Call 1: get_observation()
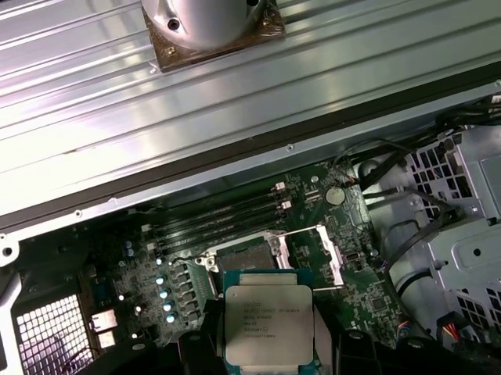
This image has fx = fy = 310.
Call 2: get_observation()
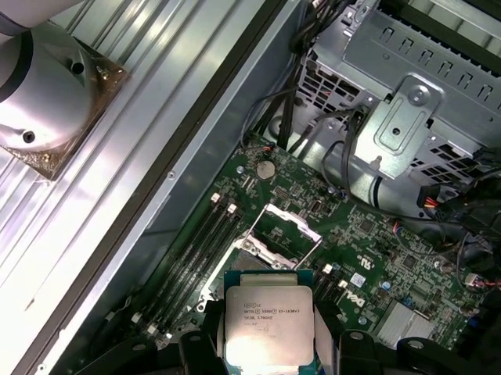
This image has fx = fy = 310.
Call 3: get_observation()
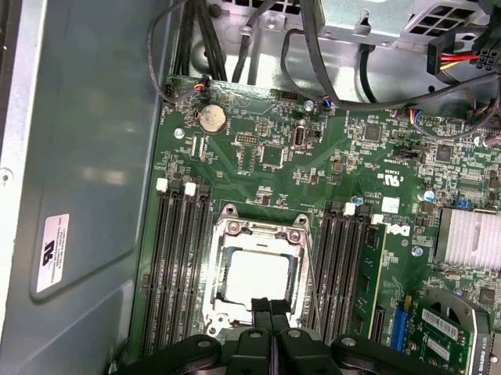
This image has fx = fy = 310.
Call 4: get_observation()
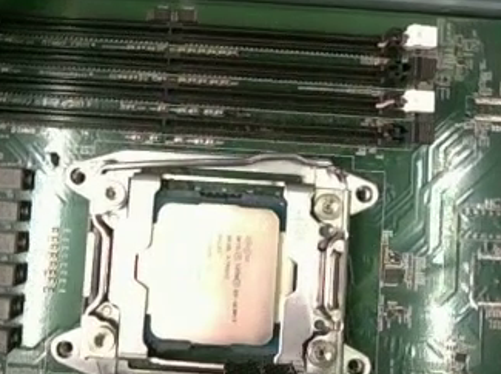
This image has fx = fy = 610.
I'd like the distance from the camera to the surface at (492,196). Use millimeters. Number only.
206
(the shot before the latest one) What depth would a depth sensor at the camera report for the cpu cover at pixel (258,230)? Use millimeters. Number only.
231
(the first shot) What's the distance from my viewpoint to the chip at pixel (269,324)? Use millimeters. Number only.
144
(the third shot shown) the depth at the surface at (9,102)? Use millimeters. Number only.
86
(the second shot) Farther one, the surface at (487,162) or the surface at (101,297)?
surface at (487,162)
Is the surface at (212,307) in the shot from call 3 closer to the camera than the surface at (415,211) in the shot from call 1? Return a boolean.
true
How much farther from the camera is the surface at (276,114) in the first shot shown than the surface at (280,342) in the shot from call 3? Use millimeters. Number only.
257
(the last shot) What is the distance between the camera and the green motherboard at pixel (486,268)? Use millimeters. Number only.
205
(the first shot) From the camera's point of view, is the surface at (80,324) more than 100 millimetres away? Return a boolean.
true
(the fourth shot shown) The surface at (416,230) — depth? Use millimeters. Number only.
205
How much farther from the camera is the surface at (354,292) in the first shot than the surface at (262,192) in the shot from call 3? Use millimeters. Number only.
90
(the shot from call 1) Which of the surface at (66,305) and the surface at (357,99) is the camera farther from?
surface at (357,99)
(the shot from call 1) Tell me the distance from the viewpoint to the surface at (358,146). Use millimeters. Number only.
334
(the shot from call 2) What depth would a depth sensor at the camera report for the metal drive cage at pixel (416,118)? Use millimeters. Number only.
254
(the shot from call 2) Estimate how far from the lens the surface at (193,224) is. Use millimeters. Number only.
334
